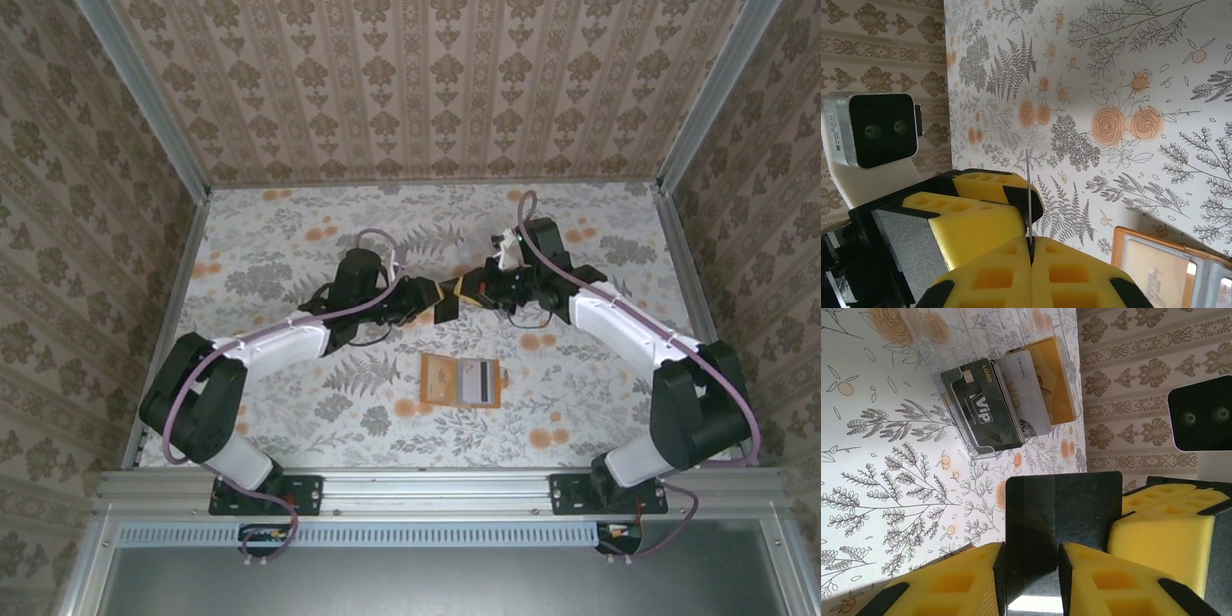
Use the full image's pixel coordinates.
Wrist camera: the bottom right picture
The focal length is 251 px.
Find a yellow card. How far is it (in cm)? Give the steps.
Location: (1055, 378)
Edge pixels: (1031, 344), (1057, 424)
Apparent span = √((1057 − 1031)² + (424 − 344)²) = 84 px
True span ≈ 8.6 cm
Distance = focal length × true span / apparent span = 251 × 8.6 / 84 = 25.7 cm
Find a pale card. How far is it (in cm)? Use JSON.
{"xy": [1026, 391], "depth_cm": 24.7}
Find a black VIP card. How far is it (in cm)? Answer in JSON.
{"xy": [985, 404], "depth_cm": 24.4}
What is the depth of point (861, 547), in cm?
17.6
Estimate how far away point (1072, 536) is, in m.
0.10
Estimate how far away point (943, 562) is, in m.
0.07
